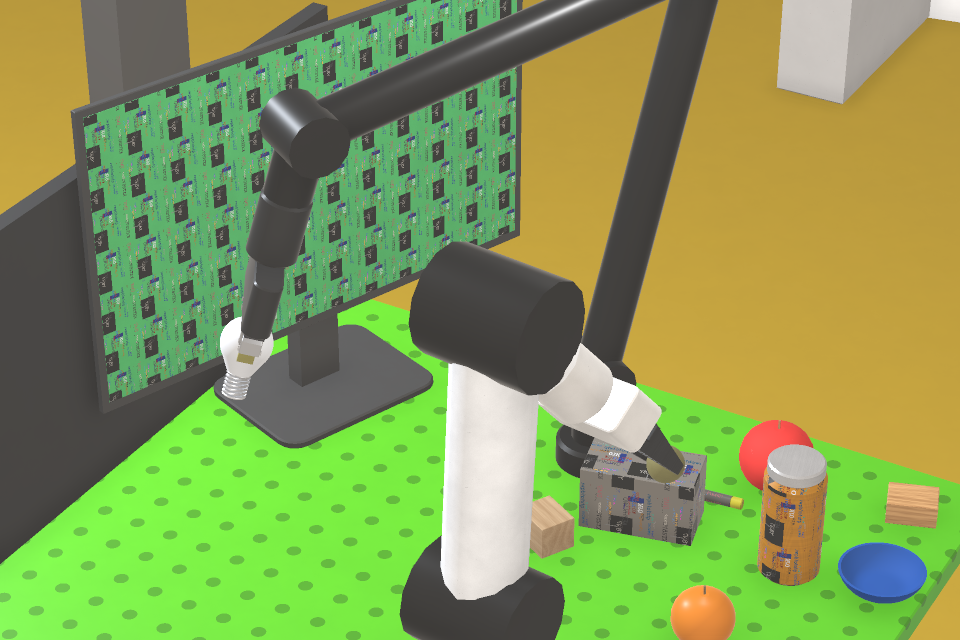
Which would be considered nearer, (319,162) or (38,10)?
(319,162)

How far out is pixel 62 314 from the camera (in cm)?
266.2

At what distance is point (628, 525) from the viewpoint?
2.724m

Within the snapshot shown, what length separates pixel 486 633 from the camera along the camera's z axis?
7.568 ft

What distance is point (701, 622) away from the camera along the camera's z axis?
2.534 meters

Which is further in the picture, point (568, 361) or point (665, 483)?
point (665, 483)

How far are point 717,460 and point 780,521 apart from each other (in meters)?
0.247

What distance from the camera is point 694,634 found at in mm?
2539

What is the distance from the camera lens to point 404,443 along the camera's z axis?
2.876 meters

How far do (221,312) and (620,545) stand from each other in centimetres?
51.3

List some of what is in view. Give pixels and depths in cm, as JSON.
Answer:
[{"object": "box", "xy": [639, 496], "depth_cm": 270.0}, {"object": "bowl", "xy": [882, 572], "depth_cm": 267.1}]

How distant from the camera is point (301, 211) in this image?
243.3 cm

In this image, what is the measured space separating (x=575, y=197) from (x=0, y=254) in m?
2.471

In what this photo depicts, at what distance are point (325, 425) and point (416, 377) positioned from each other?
5.59 inches

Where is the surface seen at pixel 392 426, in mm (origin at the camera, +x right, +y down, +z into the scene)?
(-101, 122, 2904)

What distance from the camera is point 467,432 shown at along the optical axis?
2236mm

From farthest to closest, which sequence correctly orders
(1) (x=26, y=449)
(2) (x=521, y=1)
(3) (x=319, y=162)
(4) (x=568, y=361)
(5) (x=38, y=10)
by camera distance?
(5) (x=38, y=10), (2) (x=521, y=1), (1) (x=26, y=449), (3) (x=319, y=162), (4) (x=568, y=361)

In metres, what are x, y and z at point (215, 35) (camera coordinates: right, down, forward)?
(-0.577, -0.620, 5.509)
